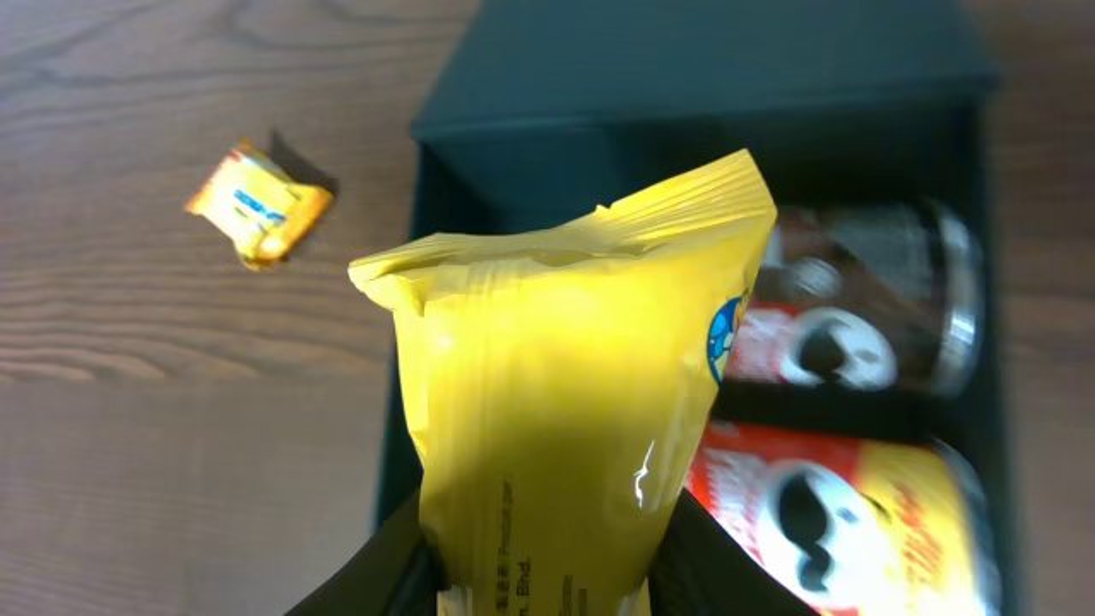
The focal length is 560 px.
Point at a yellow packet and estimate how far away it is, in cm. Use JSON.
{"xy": [568, 322], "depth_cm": 7.2}
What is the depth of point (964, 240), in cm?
16.7
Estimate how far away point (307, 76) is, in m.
0.36
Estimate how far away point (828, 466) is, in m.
0.17
